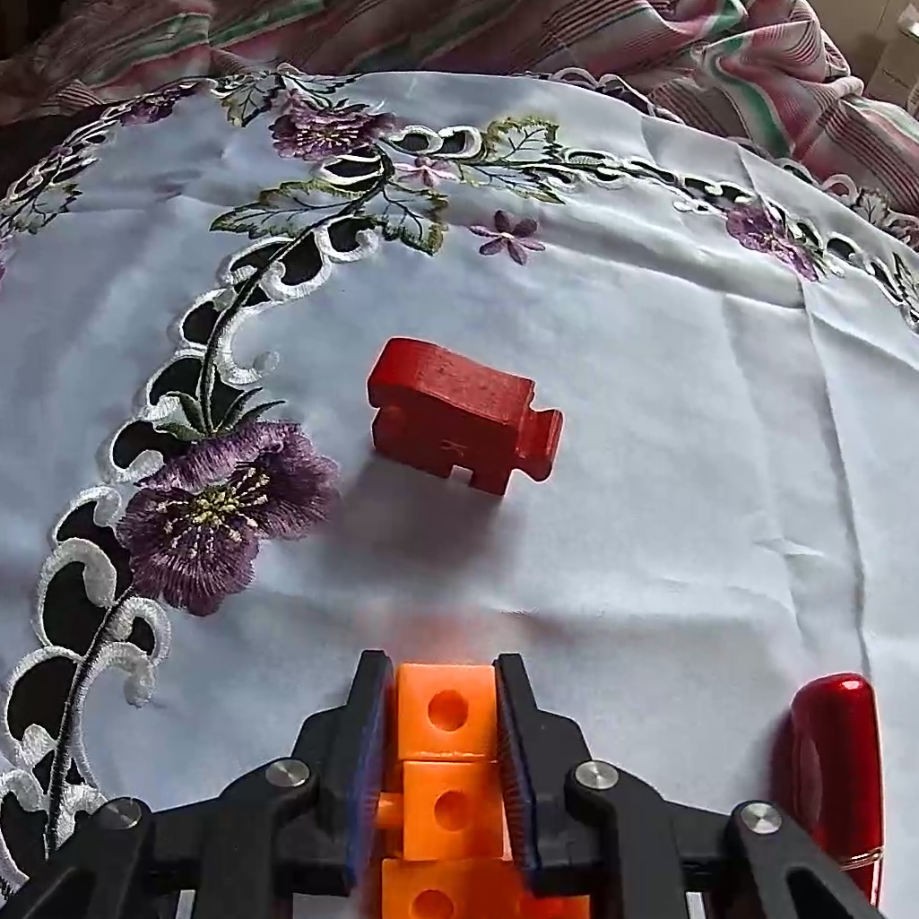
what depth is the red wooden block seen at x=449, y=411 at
12.3 cm
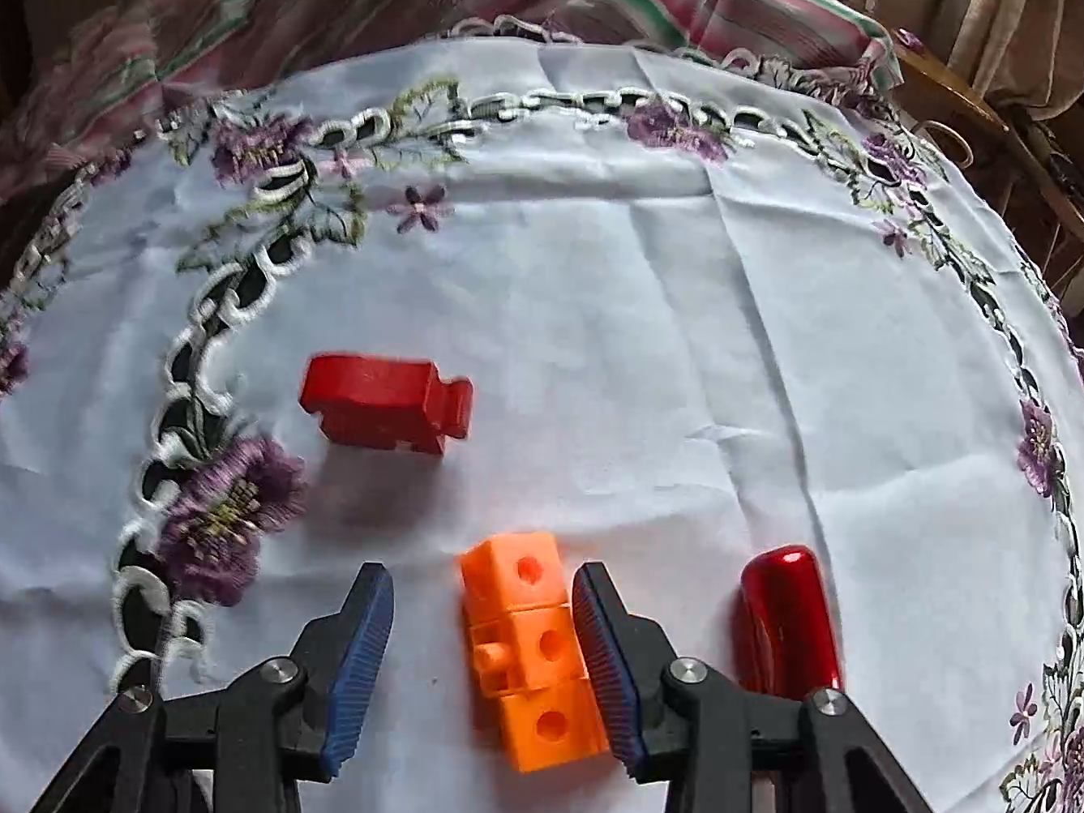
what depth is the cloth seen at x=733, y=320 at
17.2 cm
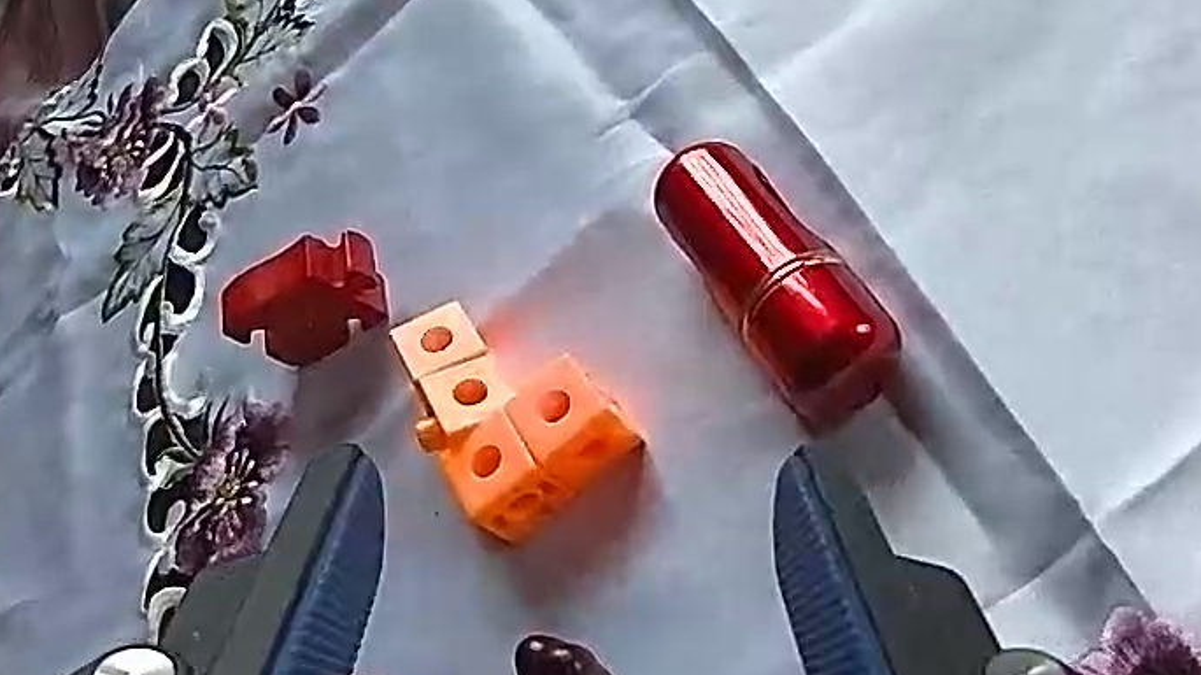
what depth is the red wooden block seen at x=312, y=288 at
29.4 cm
